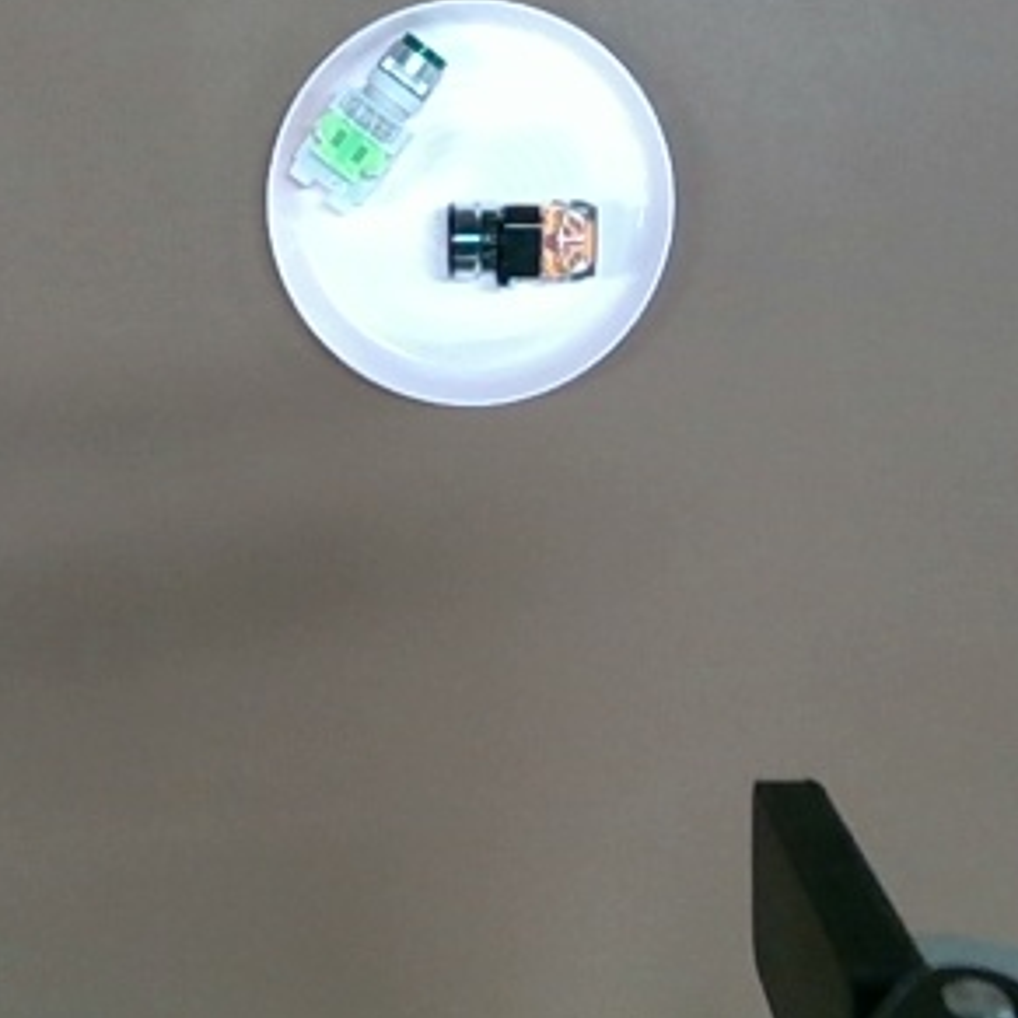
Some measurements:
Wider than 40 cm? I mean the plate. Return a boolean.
False
